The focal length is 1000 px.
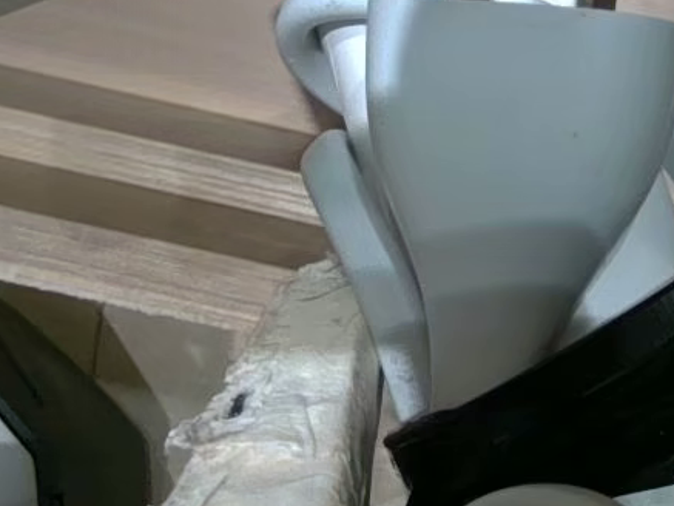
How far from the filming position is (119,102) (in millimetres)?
463

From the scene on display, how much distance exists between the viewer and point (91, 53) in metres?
0.493

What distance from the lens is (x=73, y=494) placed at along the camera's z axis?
0.634 meters

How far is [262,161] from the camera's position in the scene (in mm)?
405

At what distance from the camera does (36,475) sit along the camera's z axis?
598mm

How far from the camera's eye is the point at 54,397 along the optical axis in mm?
658

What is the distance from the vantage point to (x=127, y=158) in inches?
15.66

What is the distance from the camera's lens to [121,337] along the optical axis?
0.794 meters

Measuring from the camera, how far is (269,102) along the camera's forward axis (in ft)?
1.583
